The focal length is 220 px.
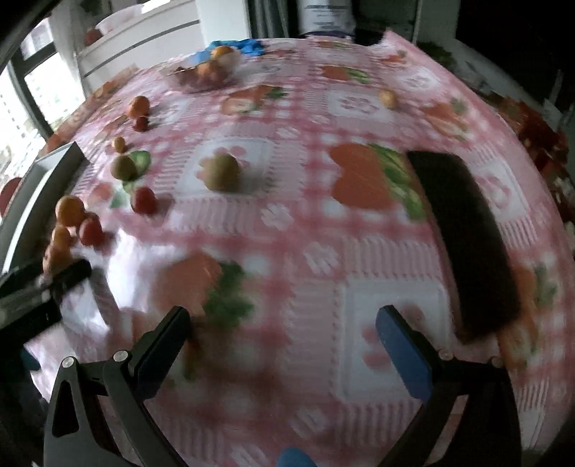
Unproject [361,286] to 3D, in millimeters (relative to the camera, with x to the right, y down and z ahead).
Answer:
(47, 24, 123)

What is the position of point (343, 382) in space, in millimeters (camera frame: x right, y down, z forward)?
(33, 74, 99)

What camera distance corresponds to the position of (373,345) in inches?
4.22

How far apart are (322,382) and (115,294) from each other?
15.2cm

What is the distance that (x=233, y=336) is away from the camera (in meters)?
0.114

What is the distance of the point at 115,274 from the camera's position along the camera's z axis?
0.440ft

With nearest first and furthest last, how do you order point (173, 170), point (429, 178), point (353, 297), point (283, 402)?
1. point (283, 402)
2. point (353, 297)
3. point (429, 178)
4. point (173, 170)

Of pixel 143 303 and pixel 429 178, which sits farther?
pixel 429 178

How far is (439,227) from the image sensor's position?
0.127 metres

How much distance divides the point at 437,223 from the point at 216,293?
0.155 m

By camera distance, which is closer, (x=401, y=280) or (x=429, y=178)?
(x=401, y=280)

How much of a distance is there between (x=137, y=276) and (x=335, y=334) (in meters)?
0.136

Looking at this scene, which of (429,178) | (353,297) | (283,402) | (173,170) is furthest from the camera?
(173,170)

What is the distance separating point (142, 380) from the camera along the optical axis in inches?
2.22

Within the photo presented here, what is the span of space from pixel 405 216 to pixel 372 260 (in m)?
0.048

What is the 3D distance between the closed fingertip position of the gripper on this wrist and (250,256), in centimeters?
3.7

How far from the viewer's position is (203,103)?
0.774 ft

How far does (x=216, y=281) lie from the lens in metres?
0.128

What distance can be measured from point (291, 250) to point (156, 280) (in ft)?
0.304

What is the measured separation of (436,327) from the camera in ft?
0.351

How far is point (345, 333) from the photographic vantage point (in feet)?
0.366

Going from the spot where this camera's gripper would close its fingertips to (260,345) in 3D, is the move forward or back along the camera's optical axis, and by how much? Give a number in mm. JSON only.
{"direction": "back", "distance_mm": 18}

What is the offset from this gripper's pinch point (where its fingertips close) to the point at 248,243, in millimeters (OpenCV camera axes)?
(-22, -38, 10)

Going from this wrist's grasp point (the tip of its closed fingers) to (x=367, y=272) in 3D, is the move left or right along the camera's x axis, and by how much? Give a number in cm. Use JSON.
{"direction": "right", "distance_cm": 5.1}

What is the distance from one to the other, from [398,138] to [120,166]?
280mm

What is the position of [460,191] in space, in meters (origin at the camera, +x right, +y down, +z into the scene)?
(0.151, -0.046, 0.138)

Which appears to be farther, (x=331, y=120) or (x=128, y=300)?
(x=331, y=120)
